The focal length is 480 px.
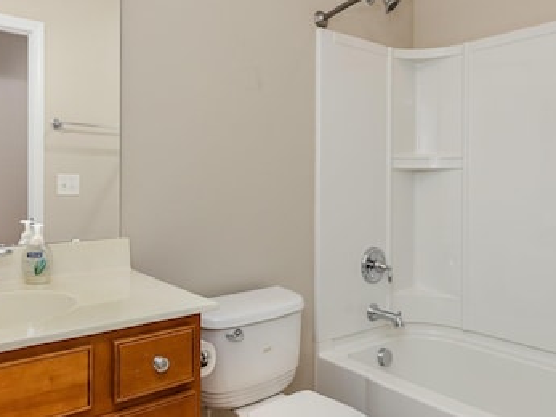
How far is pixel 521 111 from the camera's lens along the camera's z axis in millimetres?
2112

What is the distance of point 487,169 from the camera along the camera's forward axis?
2.24 metres

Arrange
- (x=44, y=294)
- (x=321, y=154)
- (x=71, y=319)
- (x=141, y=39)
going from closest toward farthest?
1. (x=71, y=319)
2. (x=44, y=294)
3. (x=141, y=39)
4. (x=321, y=154)

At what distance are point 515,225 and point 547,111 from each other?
0.50 meters

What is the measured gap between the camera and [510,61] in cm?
213

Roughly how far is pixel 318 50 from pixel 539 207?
3.77 feet

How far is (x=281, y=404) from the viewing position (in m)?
1.61

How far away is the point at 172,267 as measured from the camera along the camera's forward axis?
169cm

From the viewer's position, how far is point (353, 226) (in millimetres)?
2253

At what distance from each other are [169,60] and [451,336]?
70.6 inches

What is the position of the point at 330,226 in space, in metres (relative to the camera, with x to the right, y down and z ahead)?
(0.23, 0.08, 2.16)

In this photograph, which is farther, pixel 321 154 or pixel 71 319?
pixel 321 154

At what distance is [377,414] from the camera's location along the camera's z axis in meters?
1.86

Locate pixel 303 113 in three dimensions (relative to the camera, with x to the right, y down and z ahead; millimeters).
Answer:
(106, -410, 2048)

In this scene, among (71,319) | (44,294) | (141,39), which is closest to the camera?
(71,319)

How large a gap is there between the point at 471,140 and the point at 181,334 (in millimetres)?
1716

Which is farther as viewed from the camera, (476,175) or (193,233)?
(476,175)

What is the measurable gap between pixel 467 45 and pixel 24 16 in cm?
188

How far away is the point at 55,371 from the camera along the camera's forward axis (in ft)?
3.12

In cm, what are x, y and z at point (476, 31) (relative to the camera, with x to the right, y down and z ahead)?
(96, -86, 234)

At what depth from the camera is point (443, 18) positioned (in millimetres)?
2475

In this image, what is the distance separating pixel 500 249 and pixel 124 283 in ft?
5.45
